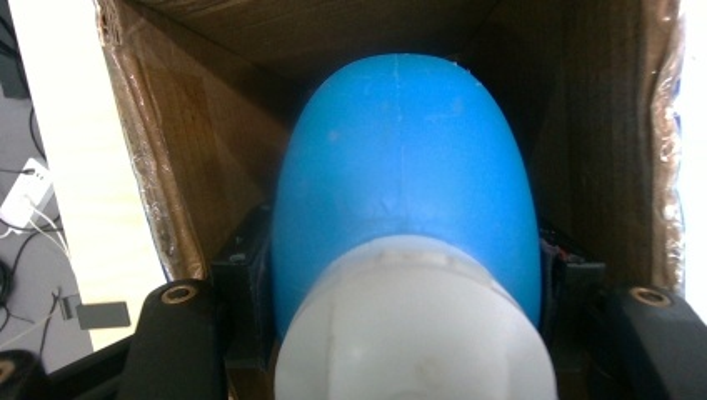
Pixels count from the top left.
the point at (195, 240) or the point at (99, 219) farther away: The point at (99, 219)
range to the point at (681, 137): 6 cm
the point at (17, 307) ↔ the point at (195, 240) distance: 144 cm
